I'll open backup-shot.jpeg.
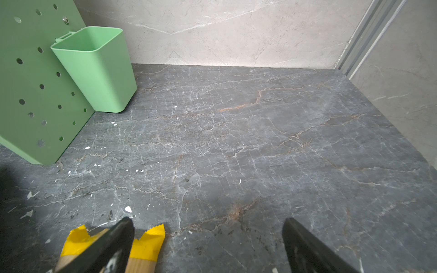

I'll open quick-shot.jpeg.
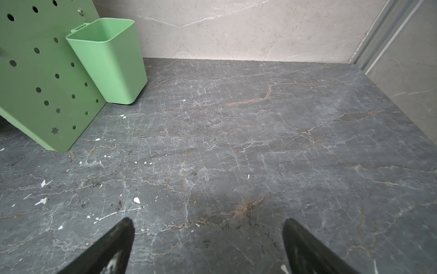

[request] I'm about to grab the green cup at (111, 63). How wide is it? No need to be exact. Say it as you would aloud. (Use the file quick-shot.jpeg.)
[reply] Four inches.
